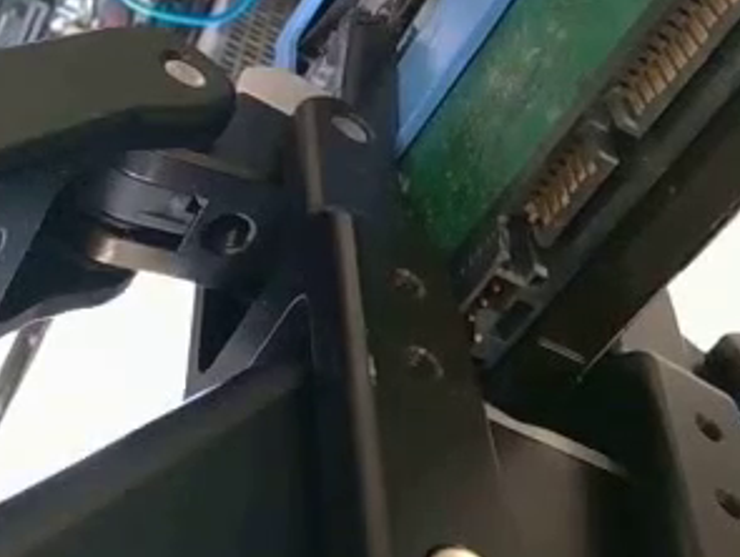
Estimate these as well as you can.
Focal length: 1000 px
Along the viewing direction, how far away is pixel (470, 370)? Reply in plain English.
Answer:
The distance between the lens and pixel (470, 370) is 0.087 meters.
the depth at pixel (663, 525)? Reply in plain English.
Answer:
From the viewpoint of this photo, pixel (663, 525) is 0.089 meters away.
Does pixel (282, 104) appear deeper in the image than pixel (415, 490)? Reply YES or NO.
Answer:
YES
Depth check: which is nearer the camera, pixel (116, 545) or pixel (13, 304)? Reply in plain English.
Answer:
Of pixel (116, 545) and pixel (13, 304), the camera is closer to pixel (116, 545).
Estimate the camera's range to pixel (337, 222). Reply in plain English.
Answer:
The distance from the camera to pixel (337, 222) comes out to 0.095 meters.
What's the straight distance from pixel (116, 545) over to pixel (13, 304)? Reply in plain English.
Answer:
Pixel (116, 545) and pixel (13, 304) are 0.042 meters apart.
